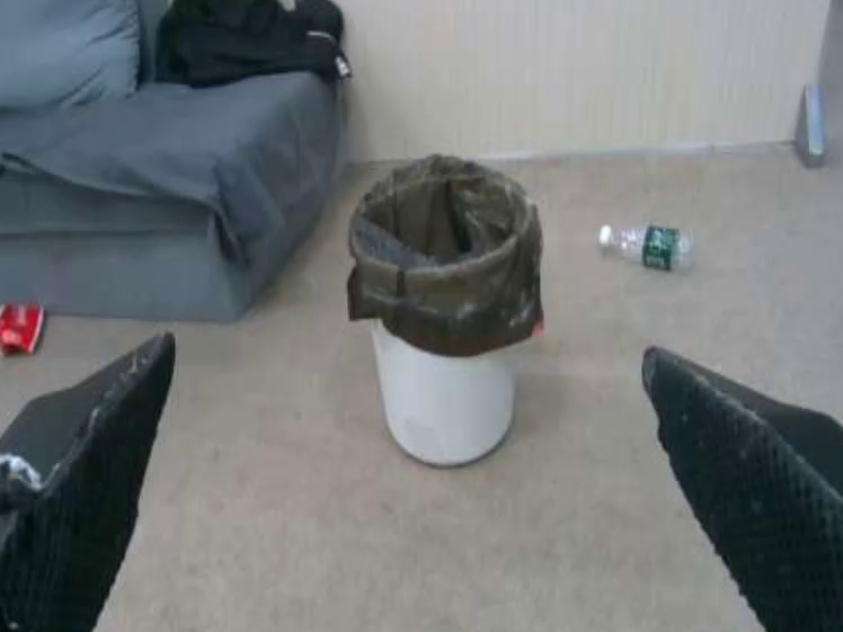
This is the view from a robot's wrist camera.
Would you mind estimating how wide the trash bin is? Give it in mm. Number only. 247
